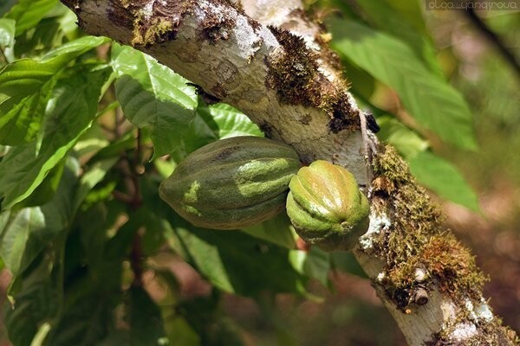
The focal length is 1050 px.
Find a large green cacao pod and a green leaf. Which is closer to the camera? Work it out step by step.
Large green cacao pod: at (231, 182), depth ≈ 112.3 cm
Green leaf: at (407, 80), depth ≈ 151.5 cm
Compare the depths: 112.3 < 151.5
Answer: large green cacao pod
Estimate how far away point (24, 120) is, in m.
1.220
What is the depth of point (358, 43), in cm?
146.9
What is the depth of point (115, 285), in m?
1.498
